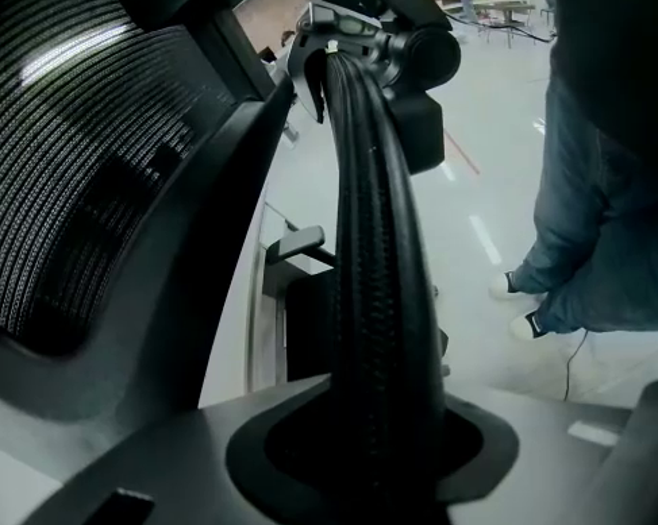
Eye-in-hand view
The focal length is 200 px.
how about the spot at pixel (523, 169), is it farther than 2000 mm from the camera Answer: nope
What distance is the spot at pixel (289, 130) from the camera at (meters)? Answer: 2.849 m
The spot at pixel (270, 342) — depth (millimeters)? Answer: 996 mm
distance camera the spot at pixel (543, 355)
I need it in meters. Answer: 0.539 m
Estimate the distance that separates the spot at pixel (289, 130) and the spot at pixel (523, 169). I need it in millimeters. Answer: 3020 mm
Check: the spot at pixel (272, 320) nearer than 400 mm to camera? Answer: nope
